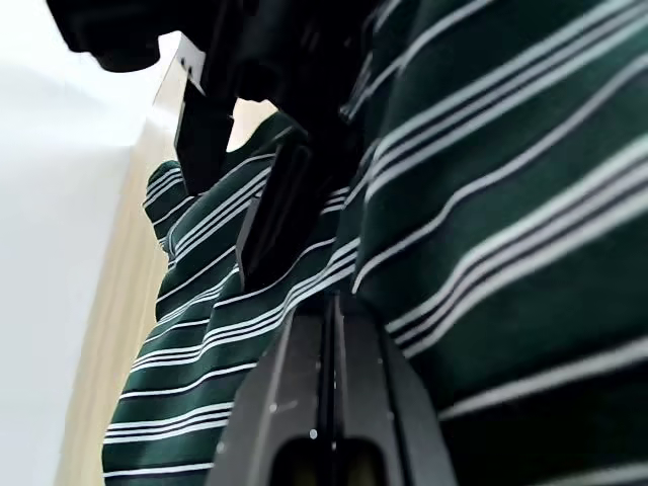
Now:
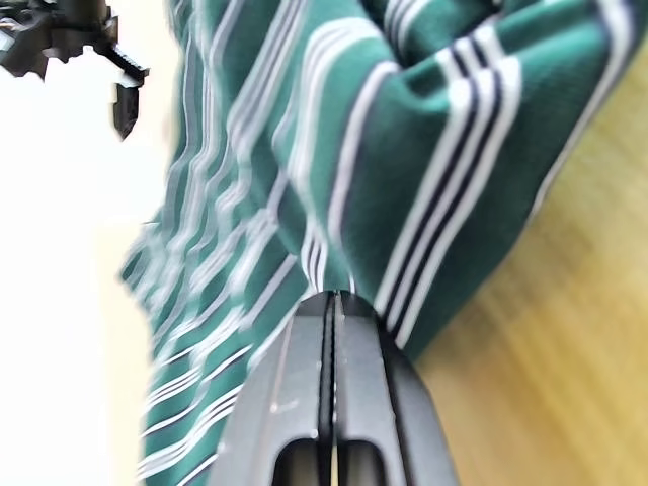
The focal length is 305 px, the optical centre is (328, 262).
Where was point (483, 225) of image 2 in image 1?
moved
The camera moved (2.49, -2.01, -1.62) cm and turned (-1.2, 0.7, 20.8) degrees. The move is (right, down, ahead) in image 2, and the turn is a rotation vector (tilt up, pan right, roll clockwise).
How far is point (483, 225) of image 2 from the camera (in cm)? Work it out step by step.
Same point in image 1: it moved, so can't triangulate
Depth ≈ 7.9 cm
